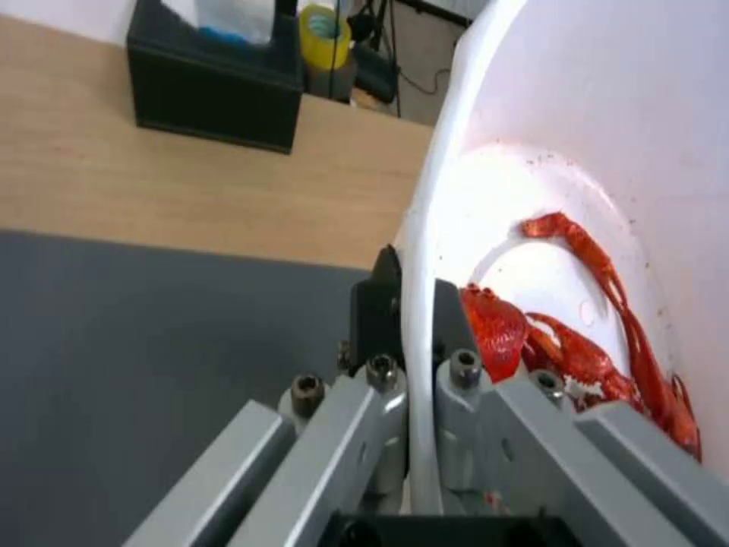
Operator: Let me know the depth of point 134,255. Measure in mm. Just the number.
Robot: 397
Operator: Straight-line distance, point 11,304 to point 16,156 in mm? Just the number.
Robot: 148
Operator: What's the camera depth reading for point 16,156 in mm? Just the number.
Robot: 402
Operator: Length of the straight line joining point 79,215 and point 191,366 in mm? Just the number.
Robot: 182
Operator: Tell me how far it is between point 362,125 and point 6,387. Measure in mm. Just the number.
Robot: 515
